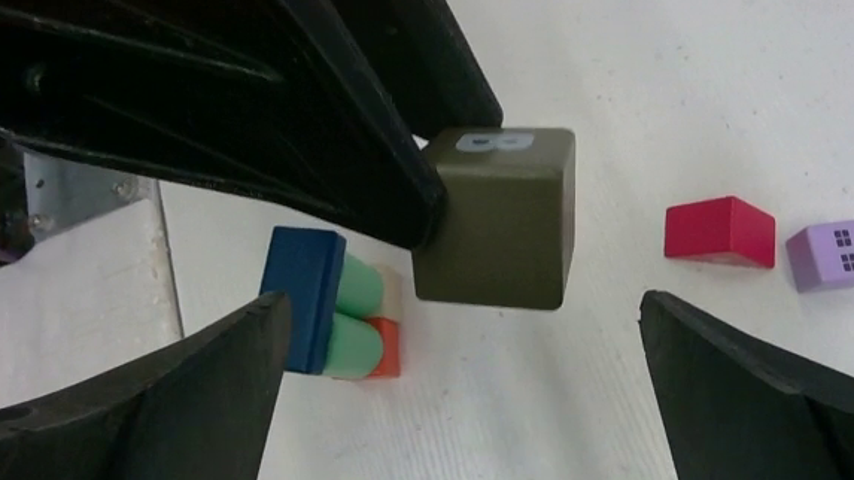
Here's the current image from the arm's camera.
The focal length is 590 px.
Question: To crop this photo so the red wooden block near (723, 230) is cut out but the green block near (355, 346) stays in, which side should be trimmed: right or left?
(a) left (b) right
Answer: (b)

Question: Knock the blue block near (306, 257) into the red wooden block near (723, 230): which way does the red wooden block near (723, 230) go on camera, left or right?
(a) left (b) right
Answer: (b)

